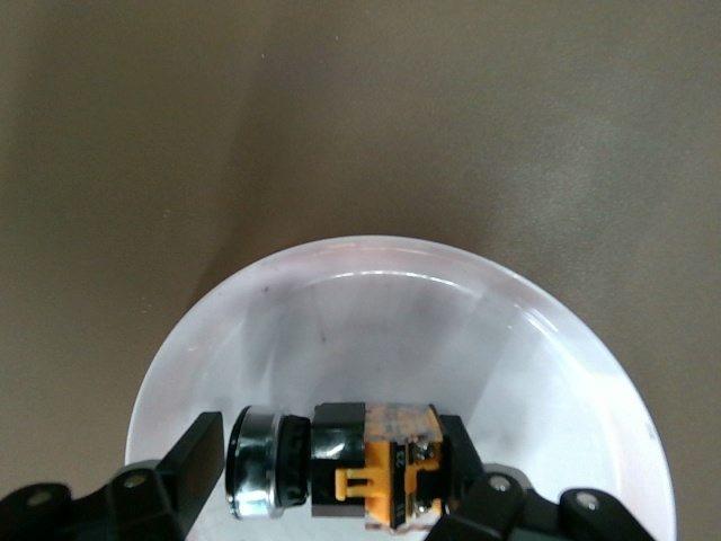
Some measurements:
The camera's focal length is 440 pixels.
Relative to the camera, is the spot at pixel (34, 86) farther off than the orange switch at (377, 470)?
yep
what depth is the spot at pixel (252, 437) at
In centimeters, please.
13.0
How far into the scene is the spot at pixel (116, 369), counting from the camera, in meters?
0.184
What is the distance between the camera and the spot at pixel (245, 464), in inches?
5.0
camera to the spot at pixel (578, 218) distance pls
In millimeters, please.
148
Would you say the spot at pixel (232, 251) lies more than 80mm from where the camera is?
yep
